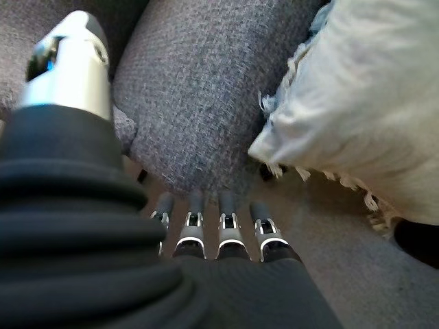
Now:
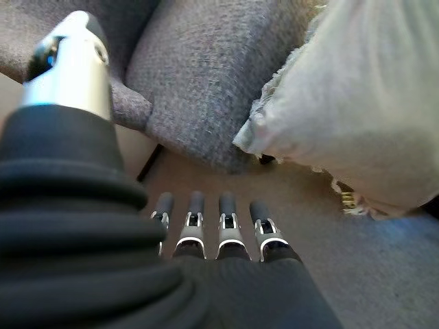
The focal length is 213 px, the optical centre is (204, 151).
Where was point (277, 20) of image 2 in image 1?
[283, 27]
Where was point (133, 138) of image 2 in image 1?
hidden
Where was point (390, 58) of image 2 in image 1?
[431, 81]
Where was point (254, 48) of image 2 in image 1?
[254, 64]
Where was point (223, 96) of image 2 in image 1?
[216, 126]
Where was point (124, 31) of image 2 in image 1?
[110, 34]
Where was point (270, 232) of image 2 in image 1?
on the gripper
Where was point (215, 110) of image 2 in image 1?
[206, 142]
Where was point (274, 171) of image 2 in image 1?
[278, 189]
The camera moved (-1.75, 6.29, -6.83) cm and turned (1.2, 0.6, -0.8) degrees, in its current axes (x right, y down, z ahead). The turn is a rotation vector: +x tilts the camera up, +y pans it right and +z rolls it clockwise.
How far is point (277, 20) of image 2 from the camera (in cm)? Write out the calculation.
In image 1: (283, 27)
Lens distortion: small
Without the rotation = (283, 27) rotated by (-1.2, -0.6, 0.8) degrees = (281, 34)
Shift in y = 34 - 20 = 14 px
Pixels from centre = 34 - 151 = -117 px
Depth = (focal length * move down - pixels from centre * move ahead) / shift = (213 * 6.29 - (-117) * (-6.83)) / 14 = (1339.77 - 799.11) / 14 = 540.66 / 14 = 38.6 cm
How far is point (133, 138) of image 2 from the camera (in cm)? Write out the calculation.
In image 1: hidden, so can't triangulate
Depth: about 108.9 cm
